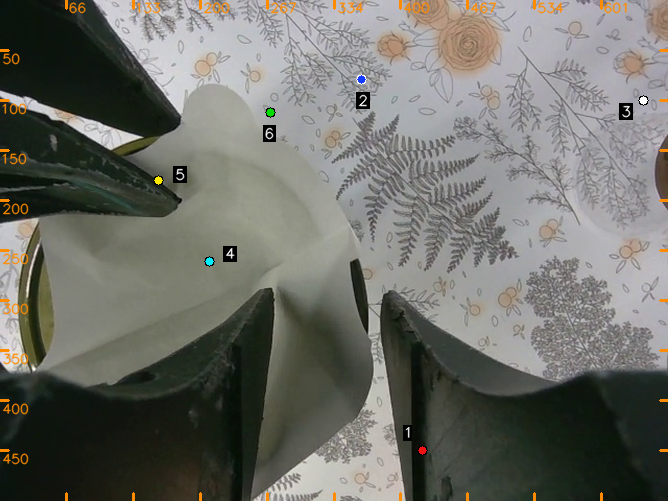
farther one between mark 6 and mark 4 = Mark 6.
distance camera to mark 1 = 8.9 cm.
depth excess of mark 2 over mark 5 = 18.3 cm.
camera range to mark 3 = 29.6 cm.
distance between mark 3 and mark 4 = 33.1 cm.
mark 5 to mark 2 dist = 22.7 cm.
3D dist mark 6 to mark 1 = 28.3 cm.
